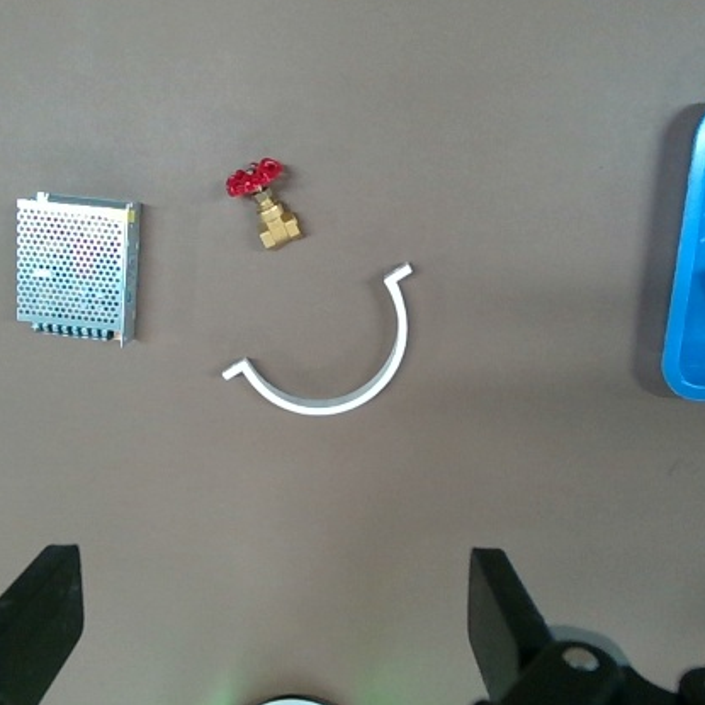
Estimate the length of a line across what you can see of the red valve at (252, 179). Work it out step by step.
Real span ≈ 5.1 cm
Endpoints: (229, 190), (283, 165)
Apparent span = √((283 - 229)² + (190 - 165)²) = 60 px
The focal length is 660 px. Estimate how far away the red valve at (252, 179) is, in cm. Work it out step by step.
Depth = focal length × real span / apparent span = 660 × 5.1 / 60 = 56.1 cm
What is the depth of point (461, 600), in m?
0.675
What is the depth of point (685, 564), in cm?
65.7
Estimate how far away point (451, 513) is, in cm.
65.6
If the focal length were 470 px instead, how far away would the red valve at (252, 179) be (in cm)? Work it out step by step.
Depth = focal length × real span / apparent span = 470 × 5.1 / 60 = 40.0 cm
